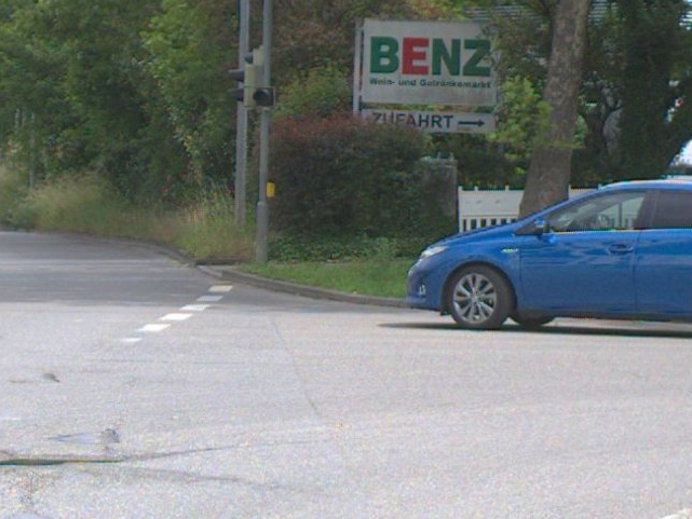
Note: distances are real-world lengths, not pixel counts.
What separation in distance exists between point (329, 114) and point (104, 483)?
125 ft

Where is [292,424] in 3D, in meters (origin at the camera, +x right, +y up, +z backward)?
(-0.32, -0.97, -21.89)

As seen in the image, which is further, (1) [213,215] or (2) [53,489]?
(1) [213,215]

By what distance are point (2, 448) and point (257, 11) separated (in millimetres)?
40001

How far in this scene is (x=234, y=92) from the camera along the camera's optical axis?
5943 centimetres

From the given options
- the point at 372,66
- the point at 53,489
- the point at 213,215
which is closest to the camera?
the point at 53,489

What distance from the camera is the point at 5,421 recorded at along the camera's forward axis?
2154cm

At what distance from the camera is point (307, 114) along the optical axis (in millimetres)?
54948

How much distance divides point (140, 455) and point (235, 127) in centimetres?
3972

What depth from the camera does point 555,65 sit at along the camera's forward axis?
53.3m

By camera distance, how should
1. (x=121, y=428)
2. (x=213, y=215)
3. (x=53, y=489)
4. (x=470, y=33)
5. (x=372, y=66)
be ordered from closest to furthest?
(x=53, y=489) < (x=121, y=428) < (x=470, y=33) < (x=372, y=66) < (x=213, y=215)

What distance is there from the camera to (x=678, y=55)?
53.9 meters

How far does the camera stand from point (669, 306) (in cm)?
3433

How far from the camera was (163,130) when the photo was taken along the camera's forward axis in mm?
75039

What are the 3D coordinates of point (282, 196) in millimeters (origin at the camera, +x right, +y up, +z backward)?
(-950, 939, -55419)

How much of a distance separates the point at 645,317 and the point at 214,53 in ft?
84.5

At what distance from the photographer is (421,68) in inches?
2177

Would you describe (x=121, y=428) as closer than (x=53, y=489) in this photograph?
No

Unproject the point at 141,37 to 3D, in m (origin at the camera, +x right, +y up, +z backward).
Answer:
(-3.84, 4.17, -69.63)

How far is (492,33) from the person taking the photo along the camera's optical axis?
181 ft

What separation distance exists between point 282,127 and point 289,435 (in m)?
38.2

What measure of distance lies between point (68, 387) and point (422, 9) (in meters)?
33.8
